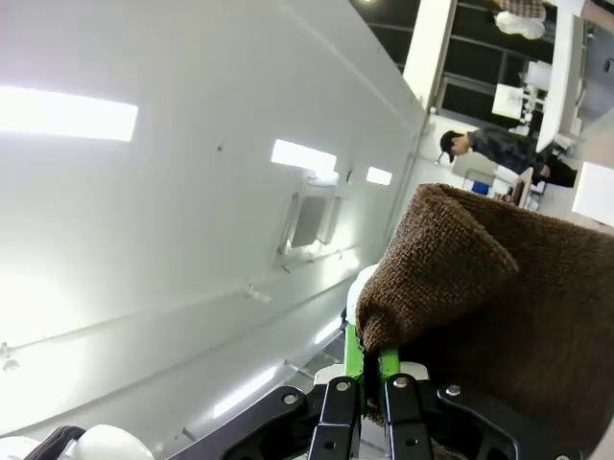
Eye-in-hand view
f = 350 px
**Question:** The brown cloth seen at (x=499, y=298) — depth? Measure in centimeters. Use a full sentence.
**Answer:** From the lens, the brown cloth seen at (x=499, y=298) is about 12.3 cm away.

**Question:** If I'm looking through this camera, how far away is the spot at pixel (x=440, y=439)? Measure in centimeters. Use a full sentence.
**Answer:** In camera coordinates, the spot at pixel (x=440, y=439) has a depth of 9.0 cm.

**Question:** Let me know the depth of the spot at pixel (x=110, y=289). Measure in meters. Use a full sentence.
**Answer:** The distance from the camera to the spot at pixel (x=110, y=289) is 1.683 m.

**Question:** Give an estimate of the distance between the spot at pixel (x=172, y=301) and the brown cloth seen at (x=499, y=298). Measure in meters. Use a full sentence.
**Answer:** Going straight from the spot at pixel (x=172, y=301) to the brown cloth seen at (x=499, y=298) covers 2.232 m.

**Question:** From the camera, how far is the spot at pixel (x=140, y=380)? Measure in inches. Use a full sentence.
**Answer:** The spot at pixel (x=140, y=380) has a depth from the camera of 81.0 in.

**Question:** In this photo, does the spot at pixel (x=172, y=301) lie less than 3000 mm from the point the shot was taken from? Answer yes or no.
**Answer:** Yes

